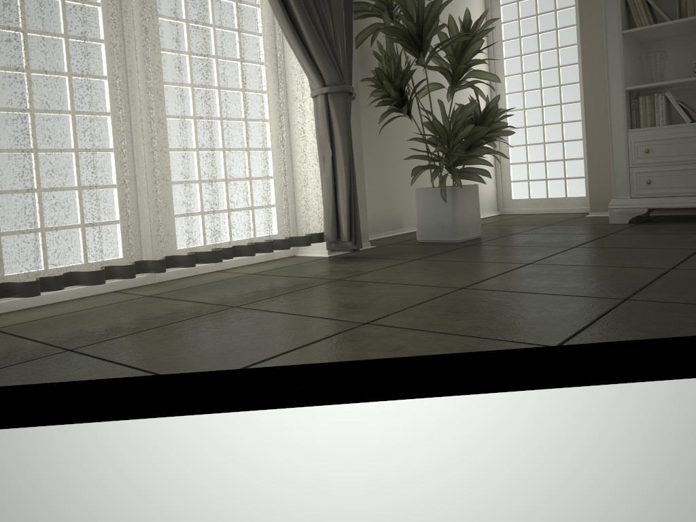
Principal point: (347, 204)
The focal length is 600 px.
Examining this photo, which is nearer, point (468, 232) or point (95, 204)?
point (95, 204)

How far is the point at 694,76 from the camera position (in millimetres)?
3986

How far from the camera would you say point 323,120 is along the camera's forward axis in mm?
3218

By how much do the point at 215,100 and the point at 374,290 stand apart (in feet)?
4.12

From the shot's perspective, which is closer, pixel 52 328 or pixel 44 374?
pixel 44 374

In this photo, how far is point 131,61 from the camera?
2.59 m

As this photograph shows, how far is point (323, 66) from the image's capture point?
3.14 metres

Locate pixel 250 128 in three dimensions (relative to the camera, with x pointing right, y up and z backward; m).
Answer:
(-0.50, 0.39, -3.08)

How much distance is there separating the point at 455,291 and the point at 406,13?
1.95 metres

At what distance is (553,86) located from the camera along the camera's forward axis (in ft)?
18.0

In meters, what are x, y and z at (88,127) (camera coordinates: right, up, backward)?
(-1.02, 0.30, -2.34)

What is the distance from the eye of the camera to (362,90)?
4.33m

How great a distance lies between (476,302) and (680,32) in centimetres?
333

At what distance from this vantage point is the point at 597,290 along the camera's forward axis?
2052 millimetres

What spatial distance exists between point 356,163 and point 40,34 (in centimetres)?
198

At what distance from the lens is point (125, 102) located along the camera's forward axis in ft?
8.45

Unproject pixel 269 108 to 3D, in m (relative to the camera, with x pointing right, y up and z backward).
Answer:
(-0.41, 0.51, -3.17)

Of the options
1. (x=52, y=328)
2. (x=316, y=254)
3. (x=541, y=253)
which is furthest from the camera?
(x=316, y=254)

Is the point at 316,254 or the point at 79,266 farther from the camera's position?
the point at 316,254

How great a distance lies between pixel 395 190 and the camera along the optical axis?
461cm

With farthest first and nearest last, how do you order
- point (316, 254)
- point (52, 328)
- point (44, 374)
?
1. point (316, 254)
2. point (52, 328)
3. point (44, 374)

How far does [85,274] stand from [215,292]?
1.70ft

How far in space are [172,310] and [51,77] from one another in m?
1.01
